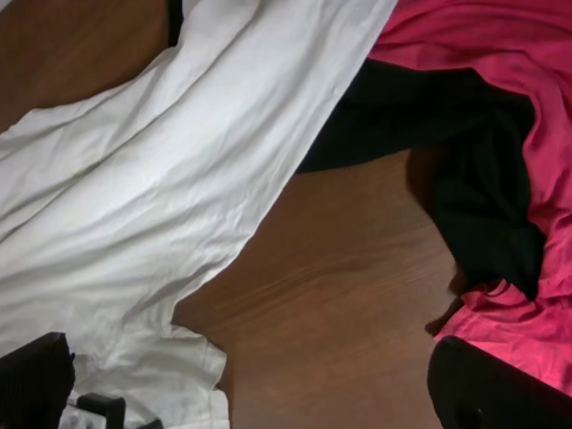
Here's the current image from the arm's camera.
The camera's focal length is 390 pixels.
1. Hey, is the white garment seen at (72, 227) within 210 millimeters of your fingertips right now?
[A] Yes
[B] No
B
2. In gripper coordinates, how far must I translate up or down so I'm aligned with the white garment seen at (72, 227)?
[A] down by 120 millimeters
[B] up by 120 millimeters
A
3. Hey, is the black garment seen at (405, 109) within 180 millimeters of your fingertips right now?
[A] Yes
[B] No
B
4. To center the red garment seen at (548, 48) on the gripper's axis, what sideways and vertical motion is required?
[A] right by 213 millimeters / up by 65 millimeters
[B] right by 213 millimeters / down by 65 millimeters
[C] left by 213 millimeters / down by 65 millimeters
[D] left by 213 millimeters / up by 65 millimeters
A
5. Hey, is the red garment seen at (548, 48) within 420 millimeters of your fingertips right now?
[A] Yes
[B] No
A
